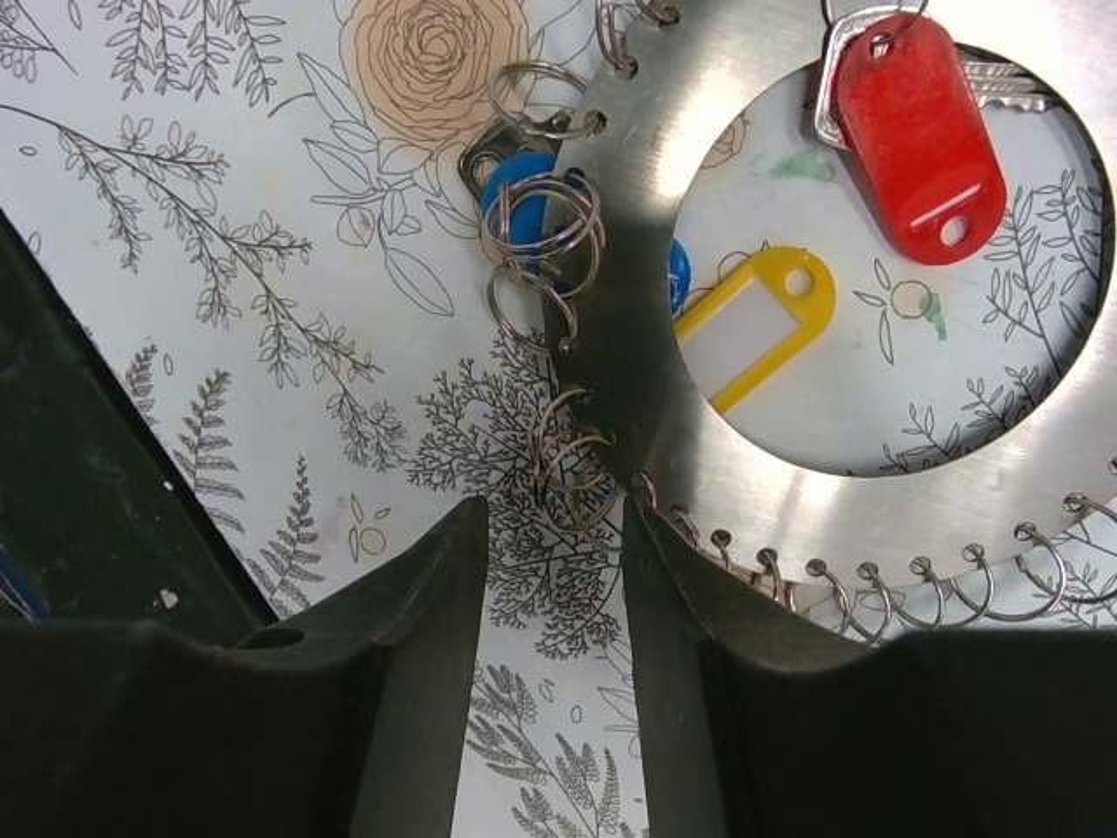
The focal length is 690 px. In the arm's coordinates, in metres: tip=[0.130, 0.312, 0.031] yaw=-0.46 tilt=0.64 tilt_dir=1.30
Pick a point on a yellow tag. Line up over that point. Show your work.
Yellow tag: at (796, 283)
Spot straight below the gripper: (563, 488)
Offset right in the image ~ 0.050 m
Offset up in the image ~ 0.049 m
Image right, in the arm's axes = (cos(yaw), sin(yaw)) = (cos(-0.46), sin(-0.46)) = (0.896, -0.444)
Image up, in the arm's axes = (-sin(yaw), cos(yaw)) = (0.444, 0.896)
Move = offset right * image right + offset up * image up = 0.050 * (0.896, -0.444) + 0.049 * (0.444, 0.896) = (0.067, 0.022) m
Target = tip + move = (0.130, 0.312) + (0.067, 0.022) = (0.197, 0.334) m
Distance to move = sqrt(0.067**2 + 0.022**2) = 0.071 m
Lined up before moving (within 0.02 m)? 0.071 >= 0.02, so no
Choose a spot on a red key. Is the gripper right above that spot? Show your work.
Red key: at (904, 105)
Spot straight below the gripper: (563, 488)
Offset right in the image ~ 0.066 m
Offset up in the image ~ 0.083 m
Image right, in the arm's axes = (cos(yaw), sin(yaw)) = (cos(-0.46), sin(-0.46)) = (0.896, -0.444)
Image up, in the arm's axes = (-sin(yaw), cos(yaw)) = (0.444, 0.896)
Move = offset right * image right + offset up * image up = 0.066 * (0.896, -0.444) + 0.083 * (0.444, 0.896) = (0.096, 0.045) m
Target = tip + move = (0.130, 0.312) + (0.096, 0.045) = (0.226, 0.357) m
Distance to move = sqrt(0.096**2 + 0.045**2) = 0.106 m
Lined up (within 0.02 m)? 0.106 >= 0.02, so no
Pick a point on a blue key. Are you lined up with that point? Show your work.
Blue key: at (526, 164)
Spot straight below the gripper: (563, 488)
Offset right in the image ~ -0.007 m
Offset up in the image ~ 0.073 m
Image right, in the arm's axes = (cos(yaw), sin(yaw)) = (cos(-0.46), sin(-0.46)) = (0.896, -0.444)
Image up, in the arm's axes = (-sin(yaw), cos(yaw)) = (0.444, 0.896)
Move = offset right * image right + offset up * image up = -0.007 * (0.896, -0.444) + 0.073 * (0.444, 0.896) = (0.026, 0.069) m
Target = tip + move = (0.130, 0.312) + (0.026, 0.069) = (0.156, 0.381) m
Distance to move = sqrt(0.026**2 + 0.069**2) = 0.074 m
Lined up (within 0.02 m)? 0.074 >= 0.02, so no
